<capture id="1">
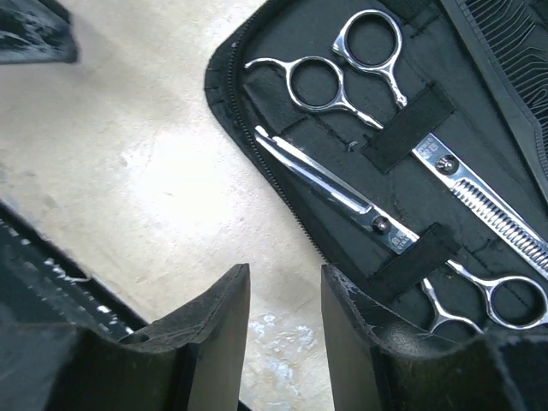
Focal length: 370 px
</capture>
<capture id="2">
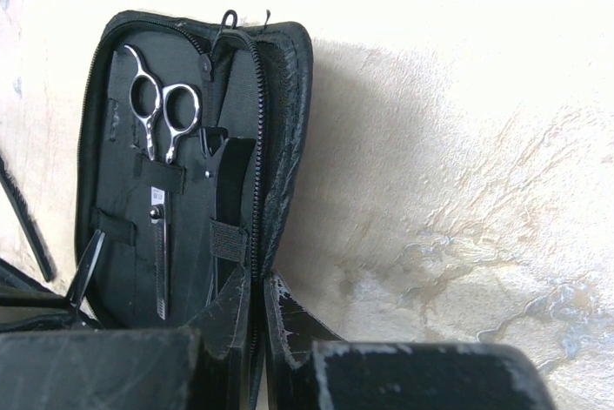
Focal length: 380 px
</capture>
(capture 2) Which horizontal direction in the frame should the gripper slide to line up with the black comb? Left.
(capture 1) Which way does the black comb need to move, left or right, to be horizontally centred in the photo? Left.
